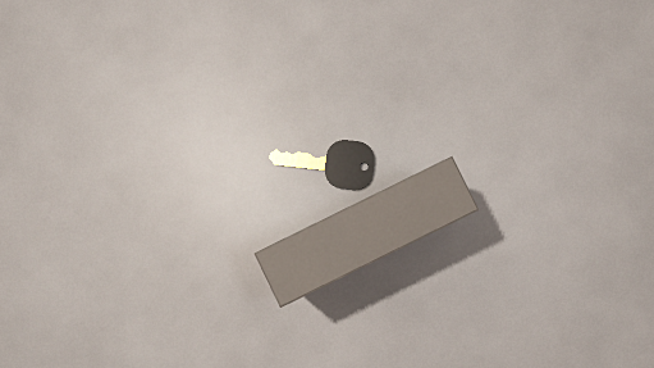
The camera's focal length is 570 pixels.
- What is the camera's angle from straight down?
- Approximately 6 degrees
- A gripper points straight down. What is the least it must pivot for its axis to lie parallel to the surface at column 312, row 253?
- Approximately 90 degrees
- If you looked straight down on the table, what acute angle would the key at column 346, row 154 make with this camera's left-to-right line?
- Approximately 7 degrees
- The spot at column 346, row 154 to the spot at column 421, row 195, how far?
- Approximately 7.4 cm
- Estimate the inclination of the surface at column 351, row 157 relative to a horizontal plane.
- Approximately 0 degrees
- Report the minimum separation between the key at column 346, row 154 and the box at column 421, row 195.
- Approximately 0.9 cm
